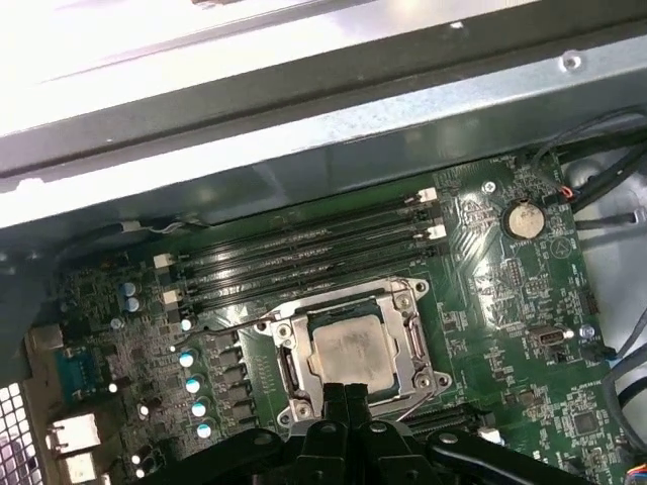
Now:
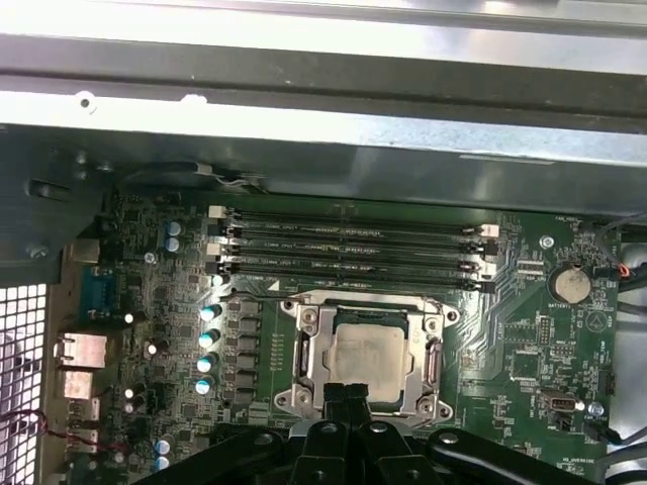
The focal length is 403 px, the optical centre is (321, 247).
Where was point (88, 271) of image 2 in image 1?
[60, 355]
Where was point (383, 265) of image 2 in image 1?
[340, 259]
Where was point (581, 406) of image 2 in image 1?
[570, 334]
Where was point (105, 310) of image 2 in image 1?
[90, 387]
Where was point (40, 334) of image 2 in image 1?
[27, 432]
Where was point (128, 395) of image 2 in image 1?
[136, 461]
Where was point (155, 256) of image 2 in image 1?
[121, 320]
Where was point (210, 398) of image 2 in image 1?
[217, 438]
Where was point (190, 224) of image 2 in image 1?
[145, 280]
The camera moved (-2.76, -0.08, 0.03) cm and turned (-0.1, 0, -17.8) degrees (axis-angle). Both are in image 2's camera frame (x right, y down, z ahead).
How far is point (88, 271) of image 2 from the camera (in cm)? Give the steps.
Match in image 1: (60, 355)
Lens distortion: small
Corrected for the turn = (60, 355) rotated by (0.1, 0, 17.8) degrees = (40, 269)
Disparity in x = 40 - 88 = -48 px
Pixels from centre = 40 - 321 = -281 px
Depth = (focal length * move right - pixels from centre * move ahead) / disparity = (403 * (-2.76) - (-281) * 0.03) / (-48) = (-1112.28 - (-8.43)) / (-48) = -1103.85 / (-48) = 23.0 cm
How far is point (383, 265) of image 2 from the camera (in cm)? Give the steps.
Match in image 1: (340, 259)
Lens distortion: small
Corrected for the turn = (340, 259) rotated by (0.1, 0, 17.8) degrees = (336, 264)
Disparity in x = 336 - 383 = -47 px
Pixels from centre = 336 - 321 = 15 px
Depth = (focal length * move right - pixels from centre * move ahead) / disparity = (403 * (-2.76) - 15 * 0.03) / (-47) = (-1112.28 - 0.45) / (-47) = -1112.73 / (-47) = 23.7 cm
